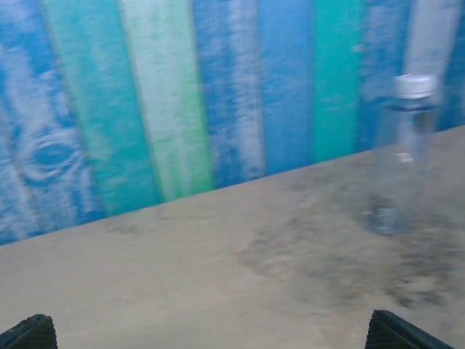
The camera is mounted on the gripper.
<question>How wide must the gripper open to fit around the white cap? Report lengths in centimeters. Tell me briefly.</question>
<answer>Roughly 2.4 centimetres.</answer>
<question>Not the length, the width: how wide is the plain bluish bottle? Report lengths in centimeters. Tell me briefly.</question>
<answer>I'd say 5.7 centimetres.</answer>
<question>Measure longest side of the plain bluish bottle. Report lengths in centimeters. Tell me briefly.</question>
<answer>18.3 centimetres end to end.</answer>
